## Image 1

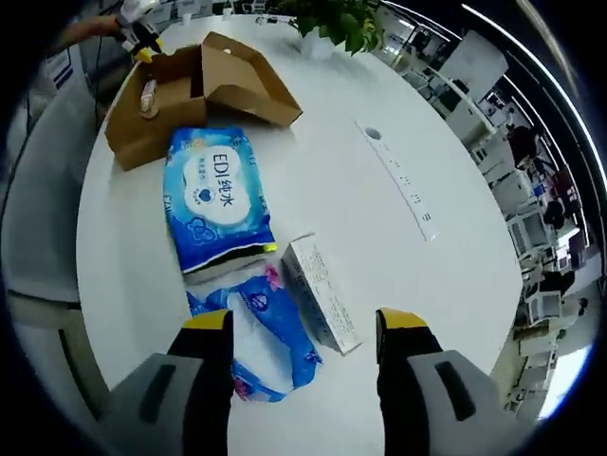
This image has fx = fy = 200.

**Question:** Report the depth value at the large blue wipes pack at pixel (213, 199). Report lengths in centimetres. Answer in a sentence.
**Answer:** The scene depth at the large blue wipes pack at pixel (213, 199) is 20 cm.

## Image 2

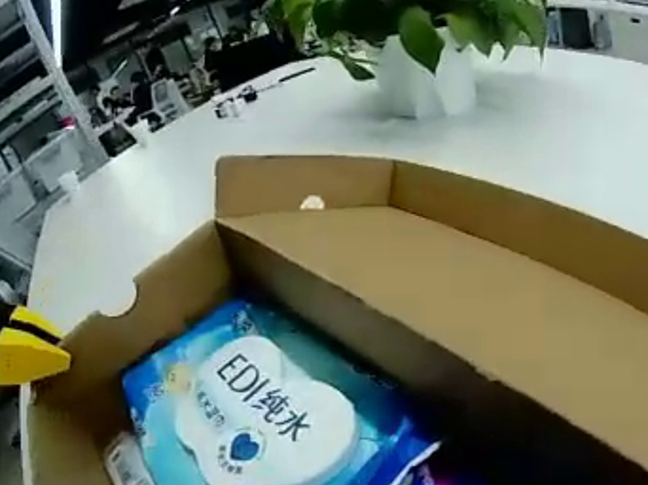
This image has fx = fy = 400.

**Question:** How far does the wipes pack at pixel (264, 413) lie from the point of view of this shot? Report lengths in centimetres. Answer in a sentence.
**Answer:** The distance between the lens and the wipes pack at pixel (264, 413) is 17 cm.

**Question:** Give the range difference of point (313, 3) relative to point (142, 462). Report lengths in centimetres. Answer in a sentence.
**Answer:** The distance from the camera to point (313, 3) exceeds that to point (142, 462) by 29 cm.

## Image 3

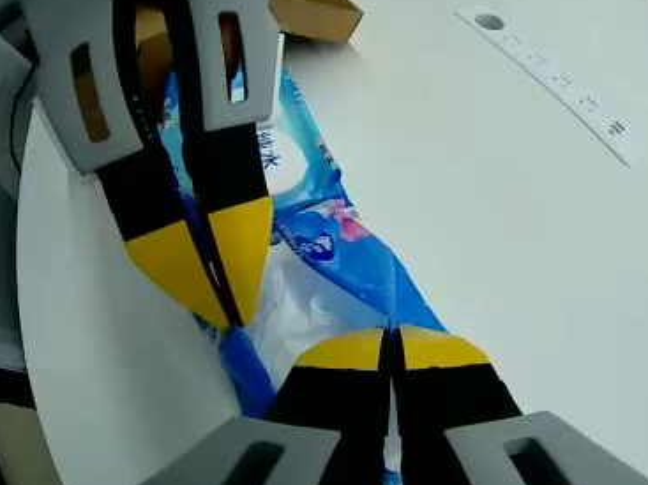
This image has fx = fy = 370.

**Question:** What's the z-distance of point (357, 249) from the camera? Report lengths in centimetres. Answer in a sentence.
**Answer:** From the lens, point (357, 249) is about 16 cm away.

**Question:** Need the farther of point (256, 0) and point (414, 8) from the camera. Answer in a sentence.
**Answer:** Comparing point (414, 8) and point (256, 0), the more distant object is point (414, 8).

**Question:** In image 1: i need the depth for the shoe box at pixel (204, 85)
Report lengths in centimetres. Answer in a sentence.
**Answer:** From the look of it, the shoe box at pixel (204, 85) is 20 cm from the camera.

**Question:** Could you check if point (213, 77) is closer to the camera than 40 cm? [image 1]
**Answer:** yep

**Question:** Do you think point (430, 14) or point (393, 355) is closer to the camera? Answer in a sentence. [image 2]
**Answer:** For point (430, 14) versus point (393, 355), closer to the camera is point (393, 355).

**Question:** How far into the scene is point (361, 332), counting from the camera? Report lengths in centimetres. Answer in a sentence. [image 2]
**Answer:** The depth of point (361, 332) is 15 cm.

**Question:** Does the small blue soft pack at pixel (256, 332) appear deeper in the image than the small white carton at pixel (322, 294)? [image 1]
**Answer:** nope

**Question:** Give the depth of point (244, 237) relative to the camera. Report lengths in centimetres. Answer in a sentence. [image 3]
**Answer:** Looking through the camera, point (244, 237) is about 11 cm away.

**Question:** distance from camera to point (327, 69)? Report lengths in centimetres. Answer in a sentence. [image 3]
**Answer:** The distance between the camera and point (327, 69) comes out to 34 cm.

